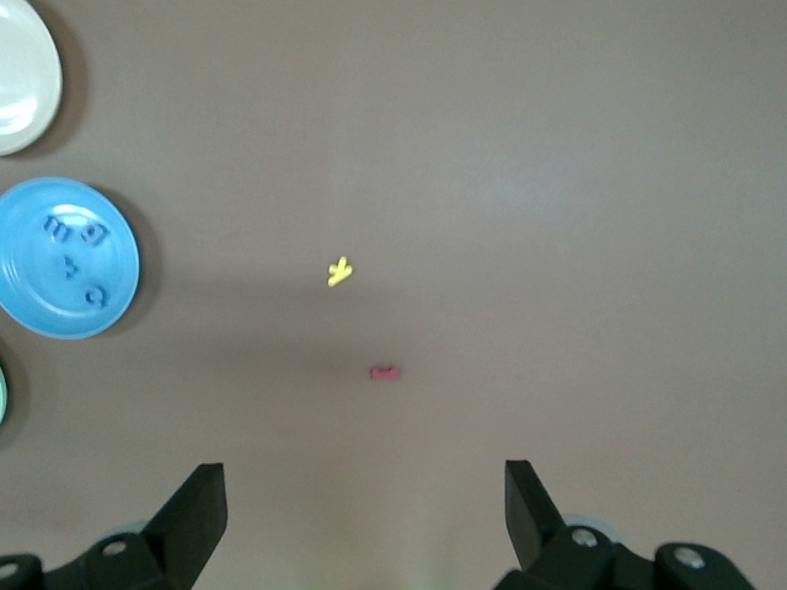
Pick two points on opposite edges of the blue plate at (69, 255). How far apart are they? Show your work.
Actual span ≈ 19.8 cm
Edge pixels: (70, 180), (70, 338)
Span in pixels = 338 − 180 = 158 px
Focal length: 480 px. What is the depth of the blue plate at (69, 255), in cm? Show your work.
Distance from the camera = focal length × actual span / span in pixels = 480 × 19.8 / 158 = 60.2 cm
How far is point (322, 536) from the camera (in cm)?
65.9
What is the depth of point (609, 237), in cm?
58.5
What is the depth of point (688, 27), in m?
0.546
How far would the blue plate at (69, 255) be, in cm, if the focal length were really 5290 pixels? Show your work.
Distance from the camera = focal length × actual span / span in pixels = 5290 × 19.8 / 158 = 662.9 cm
